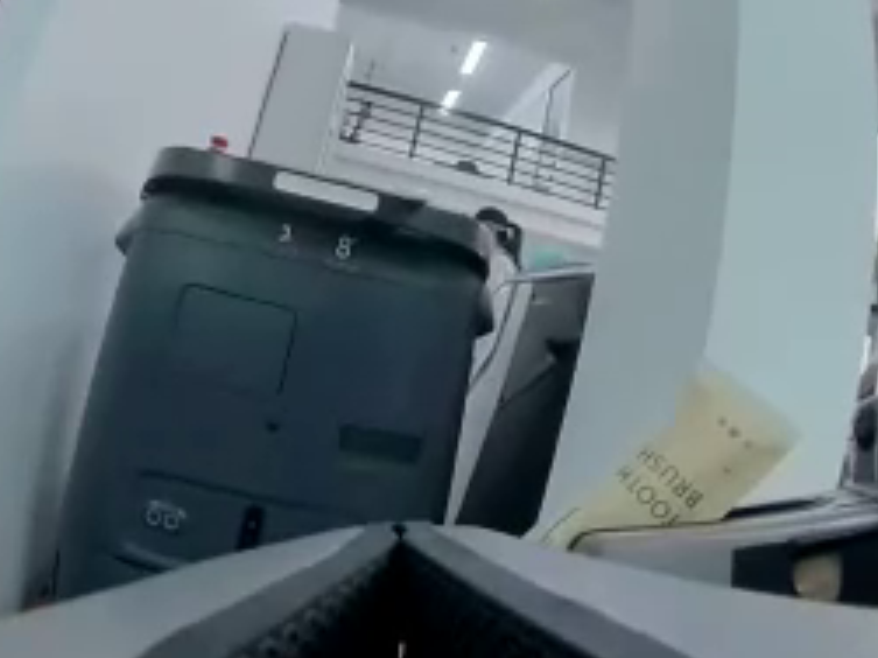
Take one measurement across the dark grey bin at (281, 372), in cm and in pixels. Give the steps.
Physical size ≈ 50.9 cm
Edge pixels: (100, 366), (455, 441)
Size in the image = √((455 - 100)² + (441 - 366)²) = 363 px
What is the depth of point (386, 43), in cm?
593.9
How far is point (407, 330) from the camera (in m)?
0.709
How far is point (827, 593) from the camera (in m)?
0.114
